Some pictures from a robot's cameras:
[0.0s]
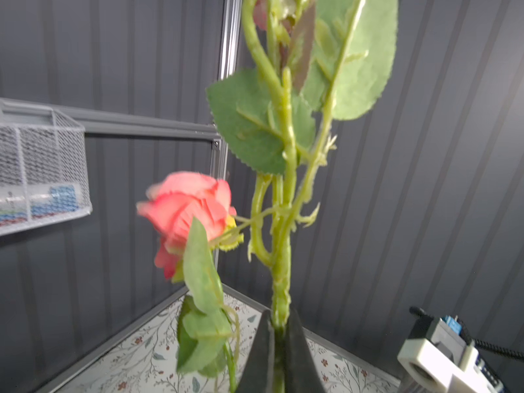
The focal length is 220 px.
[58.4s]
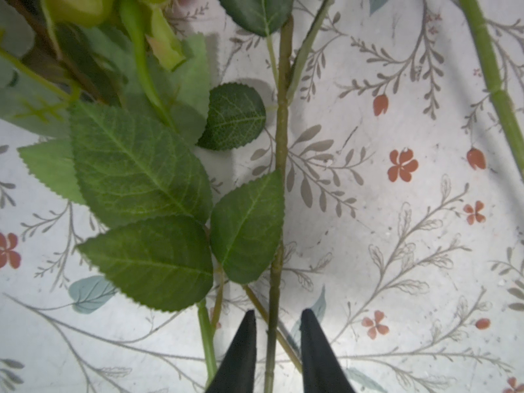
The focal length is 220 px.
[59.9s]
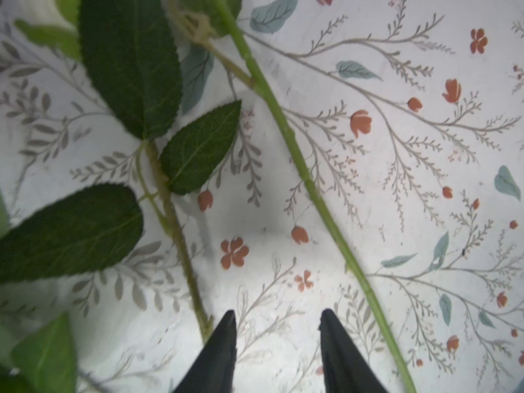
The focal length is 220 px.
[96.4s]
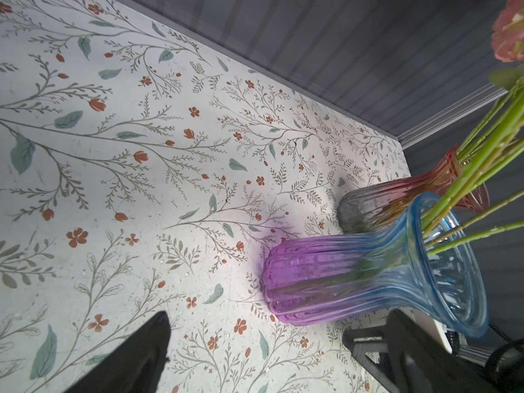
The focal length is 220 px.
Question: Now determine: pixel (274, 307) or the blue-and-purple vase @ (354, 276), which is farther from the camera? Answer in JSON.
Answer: {"answer": "pixel (274, 307)"}

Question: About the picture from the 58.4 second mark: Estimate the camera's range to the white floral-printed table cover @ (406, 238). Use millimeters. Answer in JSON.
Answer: {"answer_mm": 110}

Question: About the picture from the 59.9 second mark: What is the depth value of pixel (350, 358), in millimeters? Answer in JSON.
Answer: {"answer_mm": 65}

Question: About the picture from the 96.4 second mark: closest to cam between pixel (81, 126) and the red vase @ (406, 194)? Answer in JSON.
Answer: {"answer": "pixel (81, 126)"}

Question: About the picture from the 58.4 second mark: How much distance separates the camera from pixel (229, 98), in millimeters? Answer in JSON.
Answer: {"answer_mm": 104}

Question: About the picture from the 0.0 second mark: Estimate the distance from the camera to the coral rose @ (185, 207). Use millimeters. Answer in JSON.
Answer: {"answer_mm": 159}

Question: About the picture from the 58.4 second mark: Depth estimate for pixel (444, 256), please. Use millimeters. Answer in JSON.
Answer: {"answer_mm": 109}

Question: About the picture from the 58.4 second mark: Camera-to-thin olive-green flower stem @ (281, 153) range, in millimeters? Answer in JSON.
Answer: {"answer_mm": 112}

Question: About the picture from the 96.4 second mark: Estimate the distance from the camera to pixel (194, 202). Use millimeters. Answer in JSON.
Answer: {"answer_mm": 302}

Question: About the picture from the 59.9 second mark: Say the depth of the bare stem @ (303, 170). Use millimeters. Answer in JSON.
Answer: {"answer_mm": 128}

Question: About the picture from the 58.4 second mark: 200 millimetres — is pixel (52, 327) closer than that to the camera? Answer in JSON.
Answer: {"answer": true}

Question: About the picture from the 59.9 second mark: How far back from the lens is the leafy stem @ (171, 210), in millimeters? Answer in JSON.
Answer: {"answer_mm": 118}

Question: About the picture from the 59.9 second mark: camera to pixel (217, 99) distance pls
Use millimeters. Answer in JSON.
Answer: {"answer_mm": 119}

